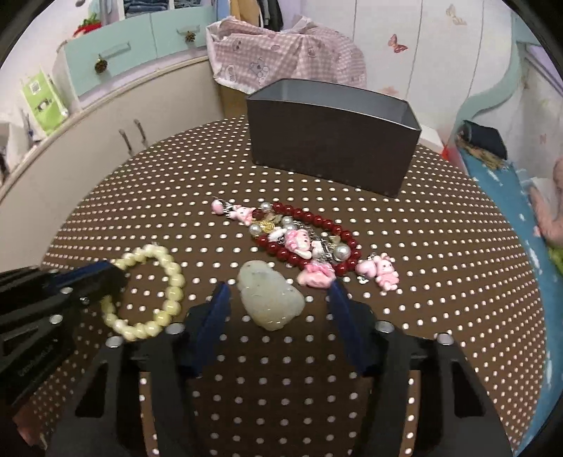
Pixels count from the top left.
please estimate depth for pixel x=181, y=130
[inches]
31.4 inches.
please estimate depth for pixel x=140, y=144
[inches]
25.5 inches.
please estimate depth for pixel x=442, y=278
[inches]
4.9 inches.
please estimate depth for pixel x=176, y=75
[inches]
24.5 inches.
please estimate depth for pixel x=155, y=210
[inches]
6.8 inches.
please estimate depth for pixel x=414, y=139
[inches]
5.0 inches.
